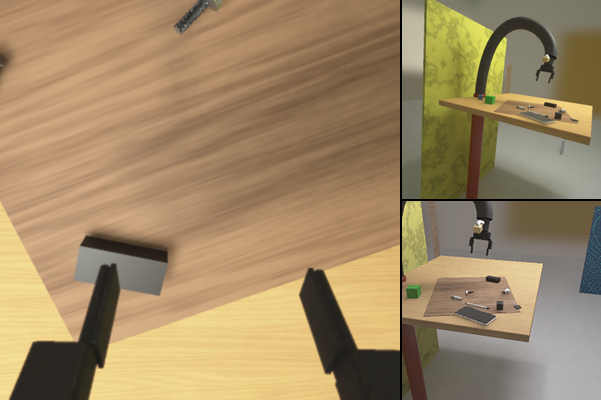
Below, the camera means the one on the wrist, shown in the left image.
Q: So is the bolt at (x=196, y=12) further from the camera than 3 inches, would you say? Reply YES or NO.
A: YES
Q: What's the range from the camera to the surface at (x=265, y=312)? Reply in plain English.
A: I'd estimate 11.8 inches.
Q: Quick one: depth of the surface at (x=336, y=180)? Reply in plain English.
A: It's roughly 10.7 inches from the lens.
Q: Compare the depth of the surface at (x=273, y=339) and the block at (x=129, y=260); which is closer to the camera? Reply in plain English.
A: The block at (x=129, y=260) is closer.
